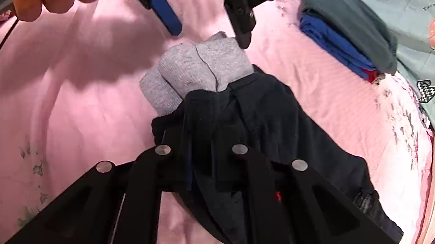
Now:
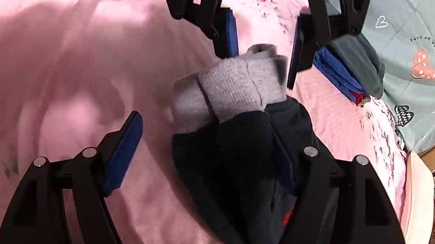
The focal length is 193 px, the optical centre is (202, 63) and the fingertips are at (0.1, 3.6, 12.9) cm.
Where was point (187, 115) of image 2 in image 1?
[159, 101]
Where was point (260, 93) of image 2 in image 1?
[216, 72]
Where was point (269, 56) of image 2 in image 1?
[218, 37]
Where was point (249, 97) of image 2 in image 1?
[195, 78]
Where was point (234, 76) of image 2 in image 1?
[178, 61]
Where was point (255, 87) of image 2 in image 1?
[208, 67]
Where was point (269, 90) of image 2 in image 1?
[227, 69]
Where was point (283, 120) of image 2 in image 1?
[250, 99]
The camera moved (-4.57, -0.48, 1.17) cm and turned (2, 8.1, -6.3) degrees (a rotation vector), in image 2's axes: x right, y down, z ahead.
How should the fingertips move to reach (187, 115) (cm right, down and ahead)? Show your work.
Match in image 1: (159, 101)
Lens distortion: small
Without the rotation = (159, 101) rotated by (-2, -8.1, 6.3) degrees = (124, 103)
Shift in x = 124 - 187 = -63 px
Pixels from centre = 124 - 202 = -78 px
Depth = (focal length · move right - pixels from centre · move ahead) / shift = (193 · (-4.57) - (-78) · 1.17) / (-63) = (-882.01 - (-91.26)) / (-63) = -790.75 / (-63) = 12.6 cm
Right of the camera = (x - centre x) · depth / focal length = (187 - 202) · 12.6 / 193 = -1.0 cm
Down from the camera = (y - centre y) · depth / focal length = (115 - 63) · 12.6 / 193 = 3.4 cm
From the fingertips = (right, down, depth) - fingertips = (-1.0, 3.4, 12.6) - (0.1, 3.6, 12.9) = (-1.1, -0.2, -0.3) cm
Between the fingers? yes
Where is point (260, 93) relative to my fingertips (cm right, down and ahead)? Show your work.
Match in image 1: (216, 72)
Lens distortion: small
Without the rotation = (216, 72) rotated by (-2, -8.1, 6.3) degrees = (187, 79)
Shift in x = 187 - 260 = -73 px
Pixels from centre = 187 - 202 = -15 px
Depth = (focal length · move right - pixels from centre · move ahead) / shift = (193 · (-4.57) - (-15) · 1.17) / (-73) = (-882.01 - (-17.55)) / (-73) = -864.46 / (-73) = 11.8 cm
Right of the camera ≈ 3.8 cm
Down from the camera ≈ 1.9 cm
From the fingertips = (right, down, depth) - fingertips = (3.8, 1.9, 11.8) - (0.1, 3.6, 12.9) = (3.7, -1.7, -1.1) cm
Between the fingers? no
